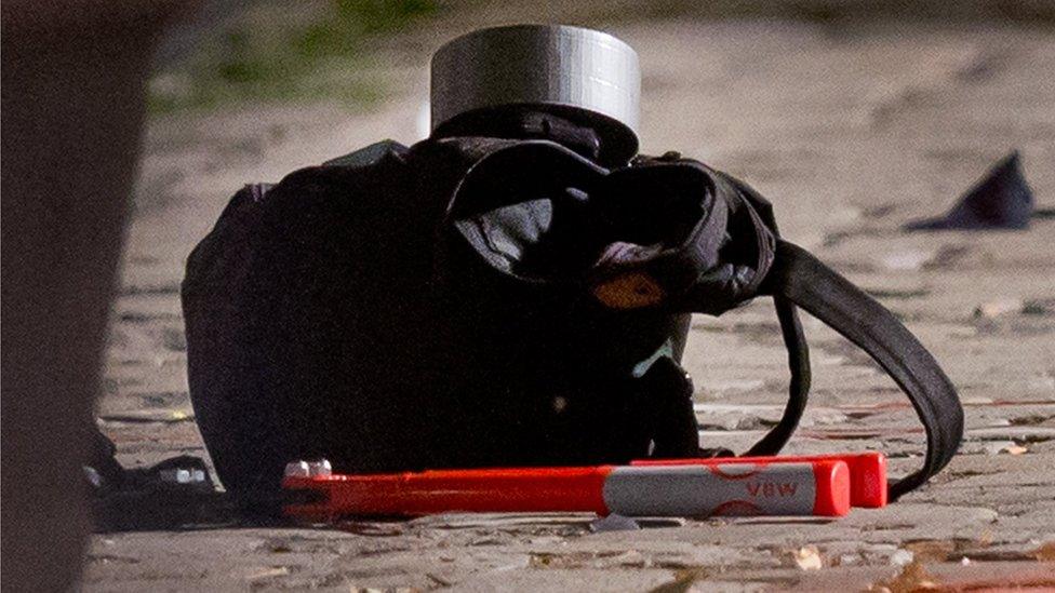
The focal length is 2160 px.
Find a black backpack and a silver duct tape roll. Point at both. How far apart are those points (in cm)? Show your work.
Black backpack: pixel (496, 310), depth ≈ 121.2 cm
Silver duct tape roll: pixel (537, 72), depth ≈ 128.4 cm
Gap in the image plane ≈ 14.3 cm
Depth gap = 128.4 − 121.2 = 7.2 cm
Distance = √(gap in the image plane² + depth gap²) = √(14.3² + 7.2²) = 16.0 cm
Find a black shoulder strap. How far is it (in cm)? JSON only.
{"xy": [880, 347], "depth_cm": 122.1}
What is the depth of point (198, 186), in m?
1.912
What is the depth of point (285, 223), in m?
1.292
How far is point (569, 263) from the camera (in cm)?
120.2
